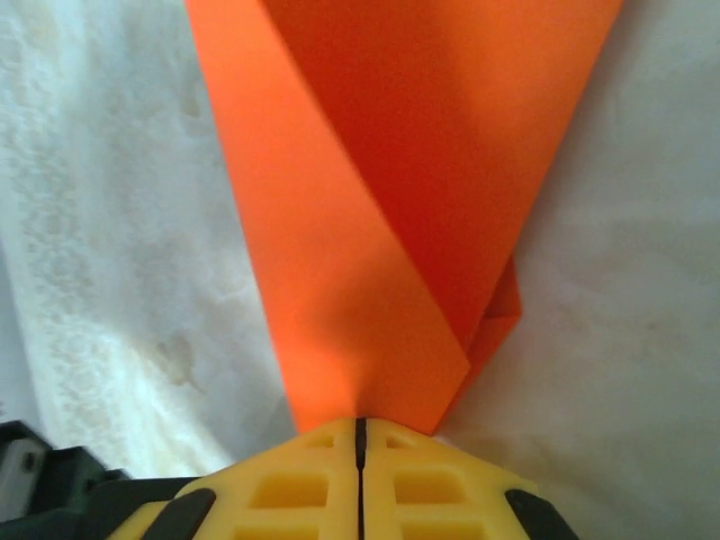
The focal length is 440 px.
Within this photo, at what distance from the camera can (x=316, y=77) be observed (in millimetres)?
77

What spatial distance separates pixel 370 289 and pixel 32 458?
0.12 meters

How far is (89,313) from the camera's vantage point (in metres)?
0.30

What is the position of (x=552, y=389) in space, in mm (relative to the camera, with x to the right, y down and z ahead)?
(34, 20, 77)

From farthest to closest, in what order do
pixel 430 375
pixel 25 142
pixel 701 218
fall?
pixel 25 142 > pixel 430 375 > pixel 701 218

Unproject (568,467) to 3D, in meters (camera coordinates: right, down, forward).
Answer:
(0.037, 0.034, 0.078)

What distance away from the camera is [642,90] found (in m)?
0.06

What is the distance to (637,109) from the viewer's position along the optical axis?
0.200 ft

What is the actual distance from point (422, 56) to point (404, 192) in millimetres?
21

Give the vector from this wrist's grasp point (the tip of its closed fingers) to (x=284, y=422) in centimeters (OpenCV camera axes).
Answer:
(-2.5, 1.2, 5.0)

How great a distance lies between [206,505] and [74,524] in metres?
0.07

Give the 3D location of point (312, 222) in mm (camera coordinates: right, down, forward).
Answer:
(-9, -10, 86)

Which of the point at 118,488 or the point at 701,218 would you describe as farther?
the point at 118,488

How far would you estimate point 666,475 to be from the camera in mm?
67

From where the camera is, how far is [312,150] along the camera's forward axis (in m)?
0.08

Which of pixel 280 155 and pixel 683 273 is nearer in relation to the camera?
pixel 683 273

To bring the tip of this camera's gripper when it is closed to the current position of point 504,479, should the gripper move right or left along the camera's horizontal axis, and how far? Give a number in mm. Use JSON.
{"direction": "right", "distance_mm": 21}

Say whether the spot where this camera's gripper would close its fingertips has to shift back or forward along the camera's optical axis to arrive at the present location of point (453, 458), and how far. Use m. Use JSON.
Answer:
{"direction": "back", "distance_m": 0.021}

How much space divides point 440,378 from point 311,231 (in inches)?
1.45

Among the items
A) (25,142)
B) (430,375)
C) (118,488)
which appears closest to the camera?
(430,375)

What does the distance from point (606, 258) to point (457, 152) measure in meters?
0.03

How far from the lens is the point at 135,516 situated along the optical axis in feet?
0.36

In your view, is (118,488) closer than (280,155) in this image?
No

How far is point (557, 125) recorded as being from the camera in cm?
6.2

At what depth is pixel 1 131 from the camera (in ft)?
1.33

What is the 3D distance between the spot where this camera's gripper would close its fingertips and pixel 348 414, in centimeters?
0.7
